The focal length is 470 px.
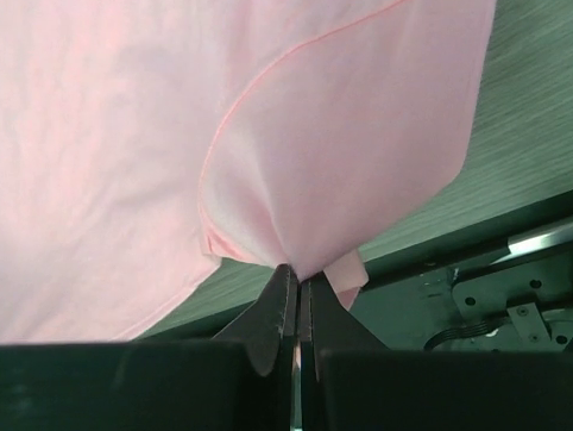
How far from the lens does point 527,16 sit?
22.3cm

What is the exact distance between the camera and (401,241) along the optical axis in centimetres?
29.6

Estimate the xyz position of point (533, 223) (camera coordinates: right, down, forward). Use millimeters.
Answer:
(143, 4, 261)

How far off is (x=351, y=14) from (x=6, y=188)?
36.8cm

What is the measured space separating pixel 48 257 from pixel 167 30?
0.271 metres

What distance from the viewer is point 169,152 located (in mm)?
350

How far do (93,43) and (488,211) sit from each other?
0.291m

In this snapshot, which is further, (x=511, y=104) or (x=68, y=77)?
(x=68, y=77)

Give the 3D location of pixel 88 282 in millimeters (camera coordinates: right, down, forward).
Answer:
(-189, 64, 452)

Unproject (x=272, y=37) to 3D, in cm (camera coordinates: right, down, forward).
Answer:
(-0.8, -10.5, 27.7)

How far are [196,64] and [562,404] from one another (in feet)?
1.027

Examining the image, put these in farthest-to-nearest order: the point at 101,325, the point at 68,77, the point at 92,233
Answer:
the point at 101,325 > the point at 92,233 > the point at 68,77

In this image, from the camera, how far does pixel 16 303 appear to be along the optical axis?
0.521 meters

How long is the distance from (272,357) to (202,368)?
0.144 feet

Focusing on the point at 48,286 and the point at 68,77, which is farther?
the point at 48,286

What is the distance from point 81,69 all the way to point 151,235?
13.6 centimetres

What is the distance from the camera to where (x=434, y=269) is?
29.3cm

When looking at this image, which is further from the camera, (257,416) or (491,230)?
(491,230)

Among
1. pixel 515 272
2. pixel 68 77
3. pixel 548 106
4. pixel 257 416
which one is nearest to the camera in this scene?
pixel 257 416

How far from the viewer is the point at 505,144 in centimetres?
24.8

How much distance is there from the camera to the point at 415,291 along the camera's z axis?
30.5cm

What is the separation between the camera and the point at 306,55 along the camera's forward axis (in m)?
0.264

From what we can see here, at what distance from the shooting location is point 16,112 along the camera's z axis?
0.404m
